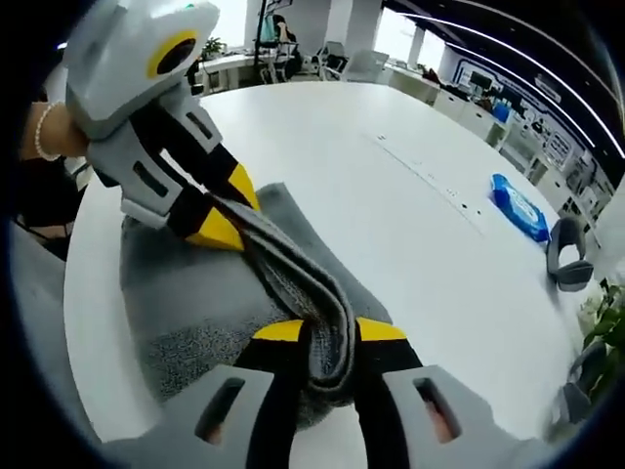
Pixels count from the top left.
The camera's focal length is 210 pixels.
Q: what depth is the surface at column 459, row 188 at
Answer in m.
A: roughly 0.298 m
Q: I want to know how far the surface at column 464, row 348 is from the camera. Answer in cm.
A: roughly 13.4 cm
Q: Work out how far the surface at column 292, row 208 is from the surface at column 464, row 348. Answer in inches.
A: roughly 8.4 in
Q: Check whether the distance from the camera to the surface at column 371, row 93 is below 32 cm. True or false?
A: false
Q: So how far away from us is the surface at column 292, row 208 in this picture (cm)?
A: roughly 19.2 cm
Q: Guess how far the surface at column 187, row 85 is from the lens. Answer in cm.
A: roughly 9.3 cm
